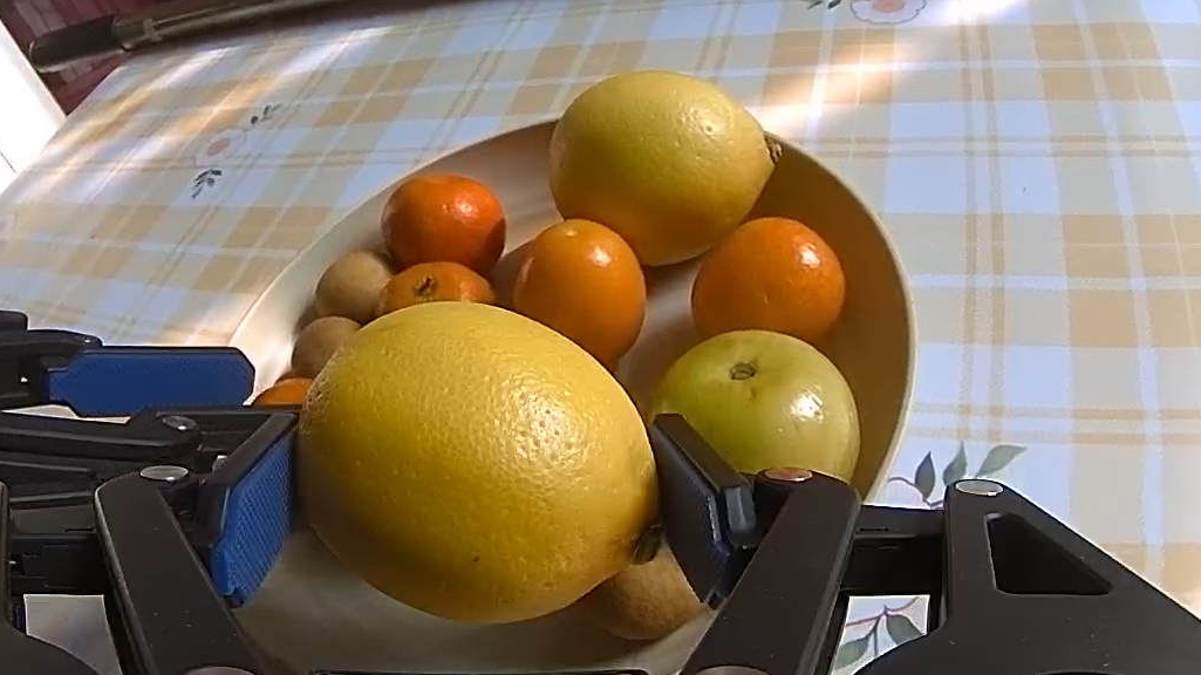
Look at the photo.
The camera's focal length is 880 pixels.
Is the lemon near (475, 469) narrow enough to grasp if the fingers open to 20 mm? no
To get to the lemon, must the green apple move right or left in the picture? left
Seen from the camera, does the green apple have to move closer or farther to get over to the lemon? closer
